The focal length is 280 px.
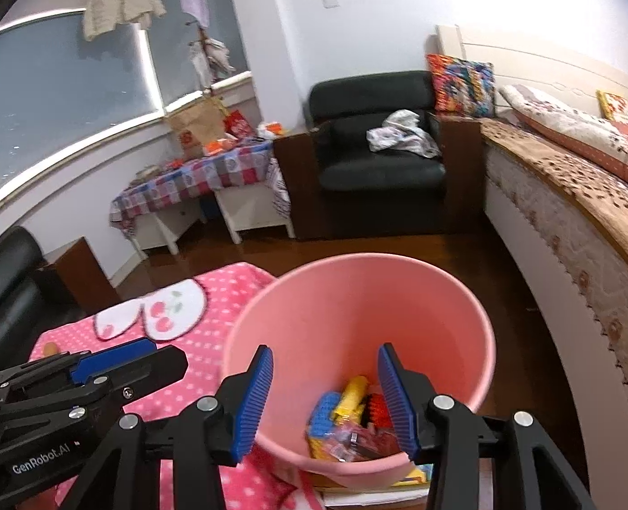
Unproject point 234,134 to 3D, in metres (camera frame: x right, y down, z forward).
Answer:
(-0.563, -0.850, 1.770)

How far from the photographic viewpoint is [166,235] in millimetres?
1662

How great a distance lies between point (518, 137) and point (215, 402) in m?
1.196

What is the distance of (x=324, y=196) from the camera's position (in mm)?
1226

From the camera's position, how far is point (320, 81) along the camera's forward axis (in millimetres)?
1560

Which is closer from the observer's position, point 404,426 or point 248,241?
point 404,426

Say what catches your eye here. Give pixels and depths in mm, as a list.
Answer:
- pink bucket [361,318]: 325 mm

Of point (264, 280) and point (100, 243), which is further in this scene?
point (100, 243)

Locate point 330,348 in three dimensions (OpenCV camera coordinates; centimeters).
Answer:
(2.1, 12.2, 34.7)

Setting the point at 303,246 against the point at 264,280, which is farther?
the point at 303,246

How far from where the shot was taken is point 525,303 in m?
0.754

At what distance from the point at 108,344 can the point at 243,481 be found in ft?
1.013

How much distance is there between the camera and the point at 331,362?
359 mm

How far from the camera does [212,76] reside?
1.462 metres

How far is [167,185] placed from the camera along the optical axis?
55.08 inches

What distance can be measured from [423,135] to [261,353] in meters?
1.303

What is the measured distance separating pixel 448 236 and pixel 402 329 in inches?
40.43

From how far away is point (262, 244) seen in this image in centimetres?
151.9
